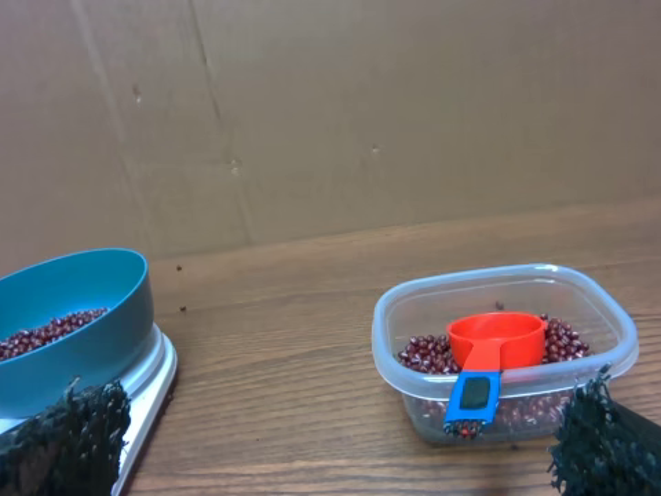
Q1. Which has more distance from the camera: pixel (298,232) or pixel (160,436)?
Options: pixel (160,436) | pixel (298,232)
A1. pixel (298,232)

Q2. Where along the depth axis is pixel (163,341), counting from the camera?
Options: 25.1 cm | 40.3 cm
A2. 40.3 cm

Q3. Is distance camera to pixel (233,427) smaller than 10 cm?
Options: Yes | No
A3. No

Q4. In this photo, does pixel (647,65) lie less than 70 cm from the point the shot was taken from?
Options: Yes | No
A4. Yes

